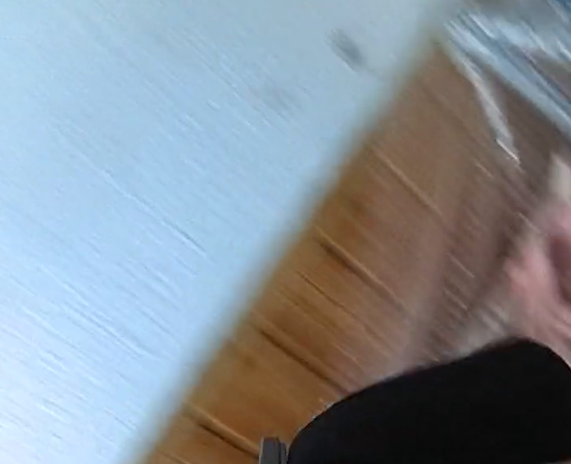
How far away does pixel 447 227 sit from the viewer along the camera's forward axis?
0.492 meters

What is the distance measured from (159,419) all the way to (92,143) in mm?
214

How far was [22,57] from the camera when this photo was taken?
0.419m

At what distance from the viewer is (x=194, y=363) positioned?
45.7 cm

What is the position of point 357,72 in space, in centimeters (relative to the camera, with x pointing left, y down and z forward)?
(-5.9, -13.5, 50.2)

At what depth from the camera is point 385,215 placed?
1.621 feet

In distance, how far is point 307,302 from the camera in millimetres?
482

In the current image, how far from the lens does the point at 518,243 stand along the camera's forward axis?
495 millimetres

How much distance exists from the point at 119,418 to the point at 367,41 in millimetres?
366

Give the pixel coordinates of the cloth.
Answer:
(481, 414)

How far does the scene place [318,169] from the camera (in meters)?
0.491

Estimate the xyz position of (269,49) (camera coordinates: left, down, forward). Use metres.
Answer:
(0.014, -0.148, 0.480)

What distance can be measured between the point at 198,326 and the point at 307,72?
220 mm

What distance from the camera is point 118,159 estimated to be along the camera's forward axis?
0.444 meters

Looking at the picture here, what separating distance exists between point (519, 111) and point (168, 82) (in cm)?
29.3
